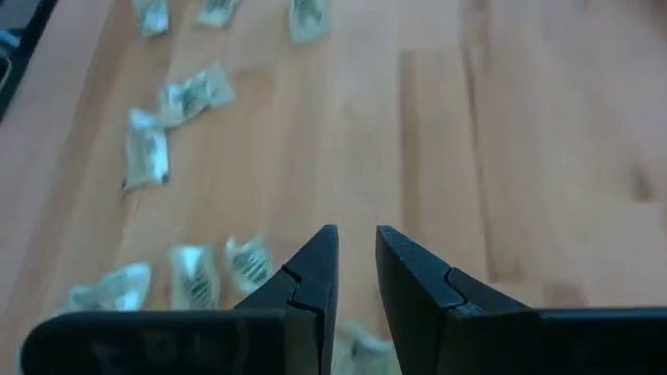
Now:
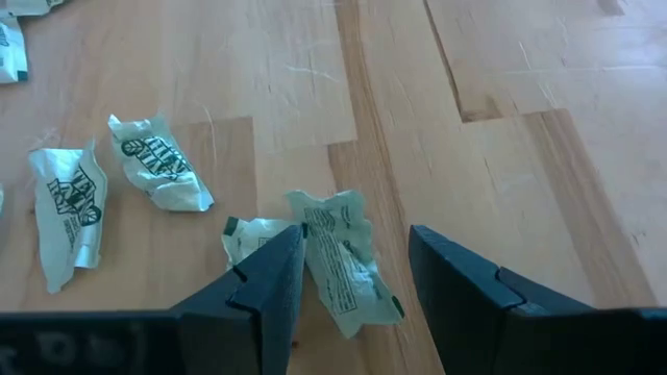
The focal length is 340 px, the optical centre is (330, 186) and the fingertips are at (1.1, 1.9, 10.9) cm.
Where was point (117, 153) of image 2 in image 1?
[229, 267]
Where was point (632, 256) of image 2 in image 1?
out of view
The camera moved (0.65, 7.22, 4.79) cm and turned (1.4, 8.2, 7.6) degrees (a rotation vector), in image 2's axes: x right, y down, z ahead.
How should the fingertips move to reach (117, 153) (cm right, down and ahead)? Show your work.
In image 1: (229, 267)
Lens distortion: small
Without the rotation = (229, 267) rotated by (-1.4, -8.2, -7.6) degrees = (186, 297)
Shift in y = 297 - 153 = 144 px
Pixels from centre = 297 - 186 = 111 px
Depth = (focal length × move down - pixels from centre × move ahead) / shift = (340 × 7.22 - 111 × 4.79) / 144 = (2454.8 - 531.69) / 144 = 1923.11 / 144 = 13.4 cm
Right of the camera = (x - centre x) × depth / focal length = (117 - 330) × 13.4 / 340 = -8.4 cm
Down from the camera = (y - centre y) × depth / focal length = (153 - 186) × 13.4 / 340 = -1.3 cm
From the fingertips = (right, down, depth) - fingertips = (-8.4, -1.3, 13.4) - (1.1, 1.9, 10.9) = (-9.5, -3.2, 2.5) cm
Between the fingers? no
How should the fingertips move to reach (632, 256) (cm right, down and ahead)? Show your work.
In image 1: out of view, so can't triangulate
Depth ≈ 11.5 cm
Right of the camera = (x - centre x) × depth / focal length = (632 - 330) × 11.5 / 340 = 10.2 cm
Down from the camera = (y - centre y) × depth / focal length = (256 - 186) × 11.5 / 340 = 2.4 cm
From the fingertips = (right, down, depth) - fingertips = (10.2, 2.4, 11.5) - (1.1, 1.9, 10.9) = (9.1, 0.5, 0.6) cm
Between the fingers? no
